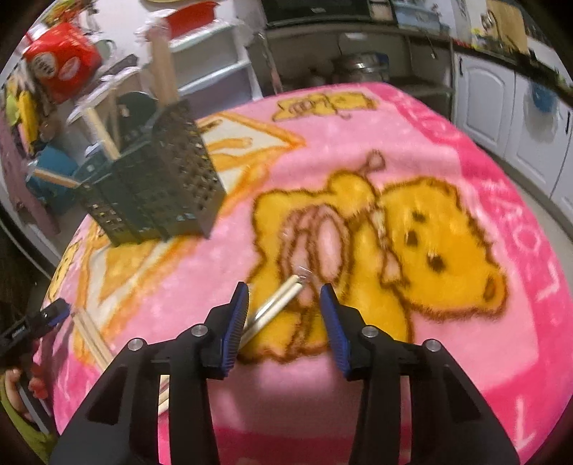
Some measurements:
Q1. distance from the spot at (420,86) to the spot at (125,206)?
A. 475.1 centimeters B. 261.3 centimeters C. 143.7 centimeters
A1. C

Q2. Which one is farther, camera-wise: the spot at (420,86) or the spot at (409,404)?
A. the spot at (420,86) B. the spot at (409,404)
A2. A

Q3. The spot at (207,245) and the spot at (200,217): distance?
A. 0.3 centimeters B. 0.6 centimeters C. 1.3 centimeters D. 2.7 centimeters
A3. D

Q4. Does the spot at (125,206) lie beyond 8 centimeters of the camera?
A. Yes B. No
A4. A

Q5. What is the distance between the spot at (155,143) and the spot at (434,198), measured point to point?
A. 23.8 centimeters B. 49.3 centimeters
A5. A

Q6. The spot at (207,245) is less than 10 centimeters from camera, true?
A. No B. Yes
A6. A

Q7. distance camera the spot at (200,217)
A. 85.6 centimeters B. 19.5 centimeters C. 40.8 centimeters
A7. B

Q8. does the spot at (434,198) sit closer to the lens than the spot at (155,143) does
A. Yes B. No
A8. B

